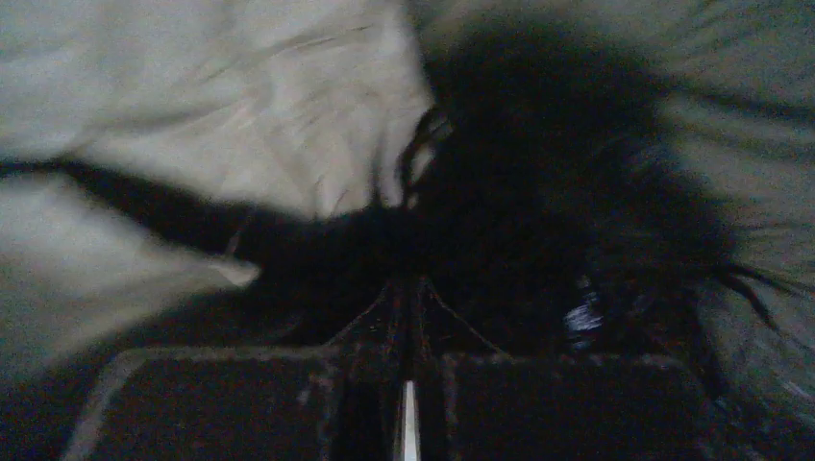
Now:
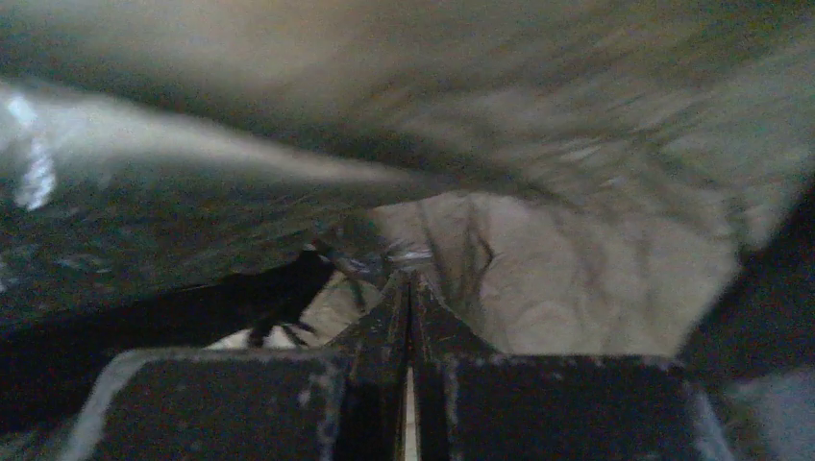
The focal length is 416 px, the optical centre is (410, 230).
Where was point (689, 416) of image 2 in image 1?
on the gripper
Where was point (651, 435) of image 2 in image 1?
on the gripper
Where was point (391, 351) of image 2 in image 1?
on the gripper
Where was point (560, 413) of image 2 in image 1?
on the gripper
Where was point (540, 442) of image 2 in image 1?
on the gripper
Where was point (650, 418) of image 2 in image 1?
on the gripper
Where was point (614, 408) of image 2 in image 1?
on the gripper
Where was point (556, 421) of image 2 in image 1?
on the gripper
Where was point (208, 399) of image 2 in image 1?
on the gripper
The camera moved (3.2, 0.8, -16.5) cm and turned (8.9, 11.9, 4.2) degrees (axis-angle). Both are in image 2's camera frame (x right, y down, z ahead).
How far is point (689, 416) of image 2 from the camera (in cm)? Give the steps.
In image 1: it moves with the camera, so can't triangulate
Estimated depth ≈ 3.1 cm
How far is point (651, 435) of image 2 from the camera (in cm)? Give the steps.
In image 1: it moves with the camera, so can't triangulate
Estimated depth ≈ 3.0 cm
